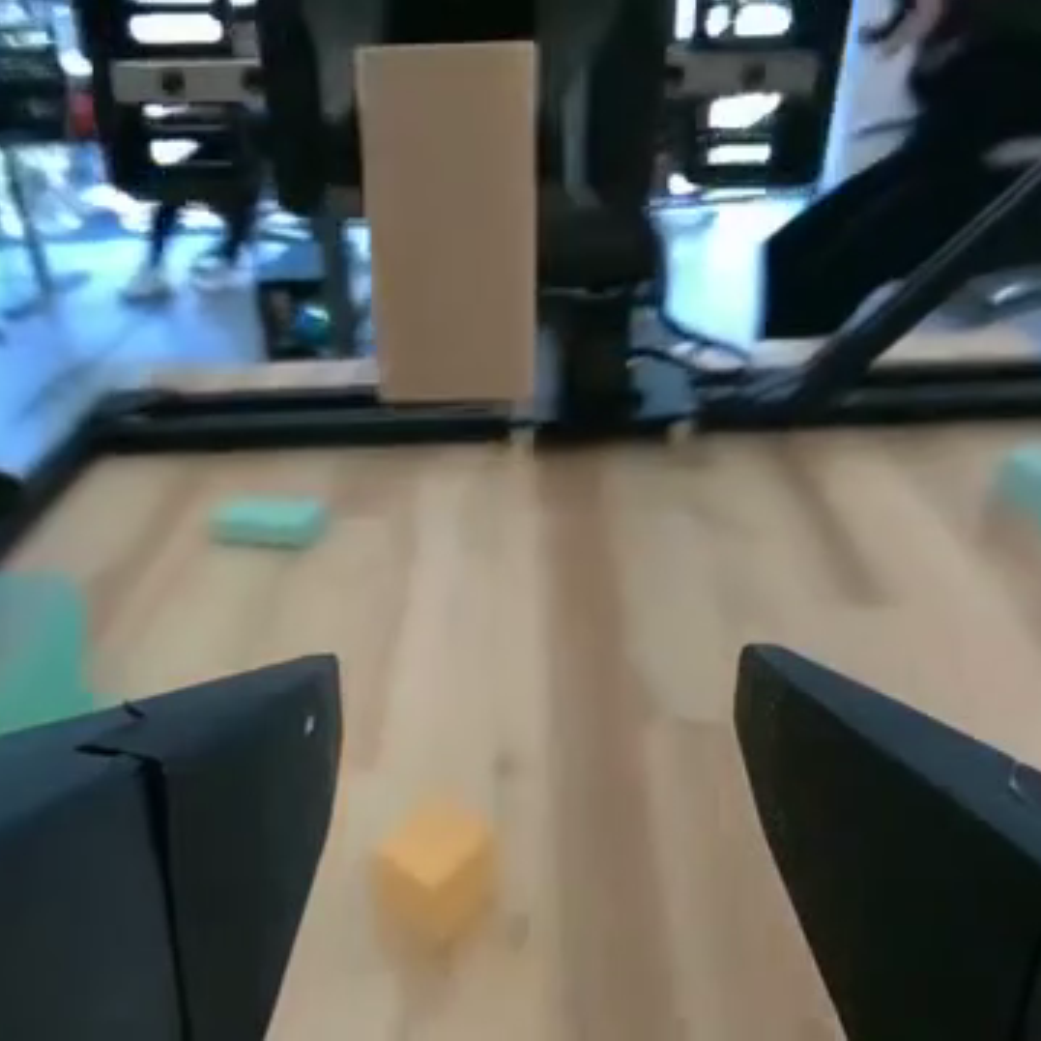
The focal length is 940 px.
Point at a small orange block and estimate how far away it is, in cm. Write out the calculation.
Position in the image: (436, 865)
Edges: (391, 919), (485, 824)
Size in the image = sqrt((485 - 391)**2 + (919 - 824)**2) = 134 px
Real size ~ 4.4 cm
Distance from the camera = focal length * real size / size in the image = 940 * 4.4 / 134 = 30.9 cm
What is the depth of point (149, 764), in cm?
6.6
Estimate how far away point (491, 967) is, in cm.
29.9
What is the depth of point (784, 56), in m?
0.23
